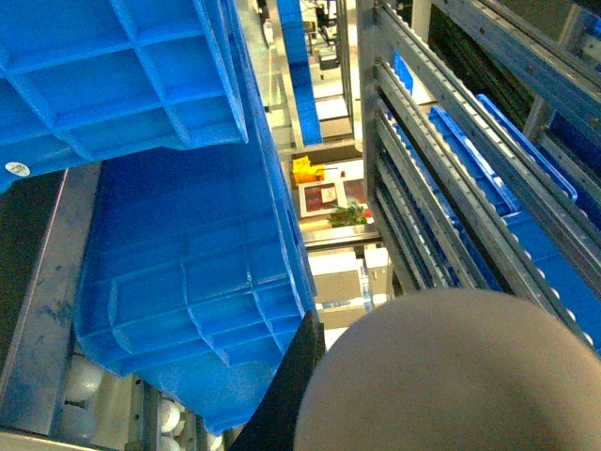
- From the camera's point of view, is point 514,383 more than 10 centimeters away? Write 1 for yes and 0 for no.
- 0
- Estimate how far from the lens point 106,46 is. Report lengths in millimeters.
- 134 millimeters
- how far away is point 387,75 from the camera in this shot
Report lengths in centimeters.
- 98.0 centimeters
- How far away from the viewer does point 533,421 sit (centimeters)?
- 5.8 centimeters
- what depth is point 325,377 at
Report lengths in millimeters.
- 75 millimeters
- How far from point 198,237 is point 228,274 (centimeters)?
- 4.6 centimeters
